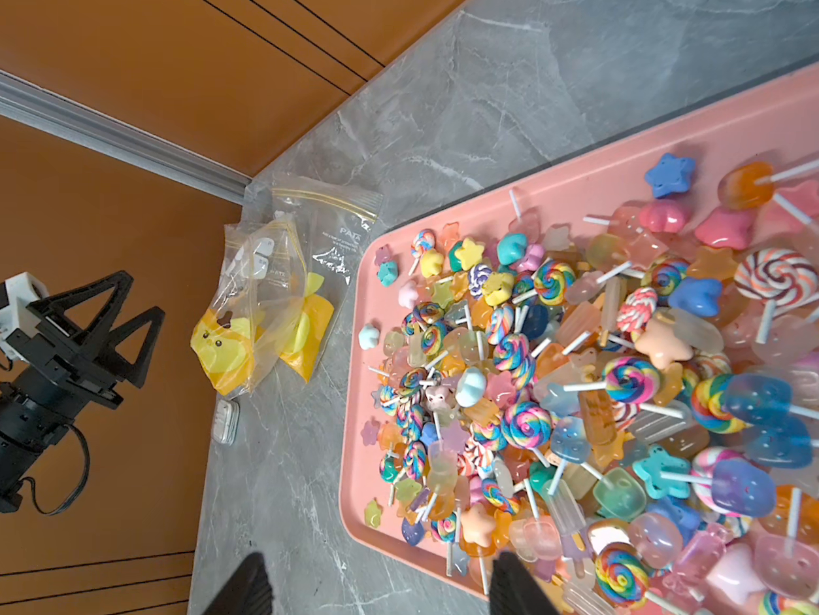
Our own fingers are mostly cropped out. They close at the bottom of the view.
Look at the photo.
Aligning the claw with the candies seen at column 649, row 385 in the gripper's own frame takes 5.0 inches right and 1.2 inches down.
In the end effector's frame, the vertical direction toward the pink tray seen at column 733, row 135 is up.
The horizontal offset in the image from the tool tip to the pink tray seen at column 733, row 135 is 7.3 inches right.
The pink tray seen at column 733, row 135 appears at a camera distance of 9.2 inches.
